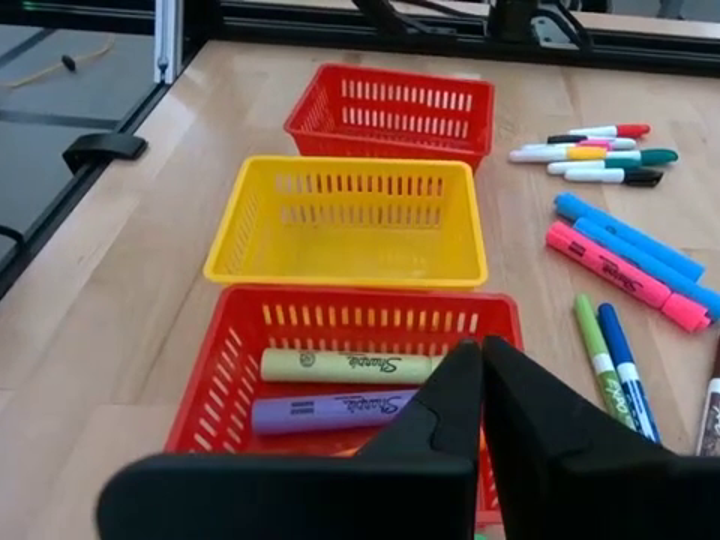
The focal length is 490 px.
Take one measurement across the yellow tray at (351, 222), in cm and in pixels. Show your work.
True size ≈ 15.1 cm
Edges: (222, 218), (479, 226)
Size in pixels = √((479 - 222)² + (226 - 218)²) = 257 px
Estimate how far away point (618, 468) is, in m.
0.044
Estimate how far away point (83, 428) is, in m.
0.250
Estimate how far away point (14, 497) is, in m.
0.226
